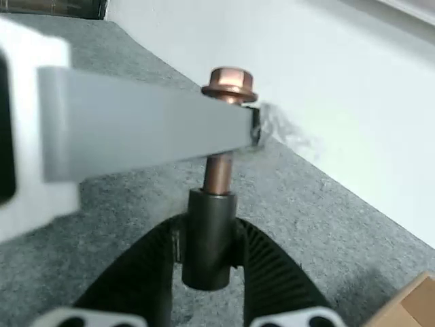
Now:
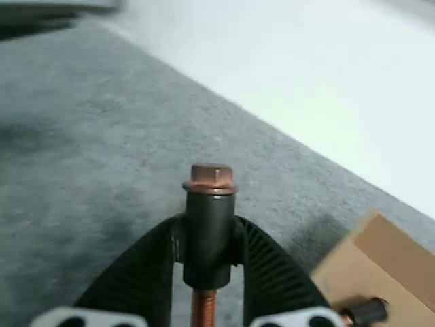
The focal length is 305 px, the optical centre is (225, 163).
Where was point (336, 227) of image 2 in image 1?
[383, 284]
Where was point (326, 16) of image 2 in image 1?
[385, 74]
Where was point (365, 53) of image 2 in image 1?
[423, 111]
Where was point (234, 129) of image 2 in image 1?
[285, 172]
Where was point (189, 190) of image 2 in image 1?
on the gripper
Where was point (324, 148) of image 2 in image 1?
[374, 199]
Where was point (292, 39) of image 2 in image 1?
[349, 92]
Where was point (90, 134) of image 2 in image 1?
[158, 167]
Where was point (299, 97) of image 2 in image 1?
[352, 147]
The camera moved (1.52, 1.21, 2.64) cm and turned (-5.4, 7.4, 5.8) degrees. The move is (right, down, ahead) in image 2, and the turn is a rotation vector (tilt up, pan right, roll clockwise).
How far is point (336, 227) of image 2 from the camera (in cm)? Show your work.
In image 1: (383, 284)
Lens distortion: small
With the camera's turn undone = (383, 284) rotated by (5.4, -7.4, -5.8) degrees = (341, 233)
Shift in y = 233 - 227 = 6 px, too small to triangulate
Depth by eye ≈ 34.6 cm
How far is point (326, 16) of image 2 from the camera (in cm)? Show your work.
In image 1: (385, 74)
Lens distortion: small
With the camera's turn undone = (385, 74) rotated by (5.4, -7.4, -5.8) degrees = (331, 34)
Shift in y = 34 - 16 = 18 px
Pixels from centre = 34 - 163 = -129 px
Depth = (focal length × move down - pixels from centre × move ahead) / shift = (305 × 1.21 - (-129) × 2.64) / 18 = (369.05 - (-340.56)) / 18 = 709.61 / 18 = 39.4 cm
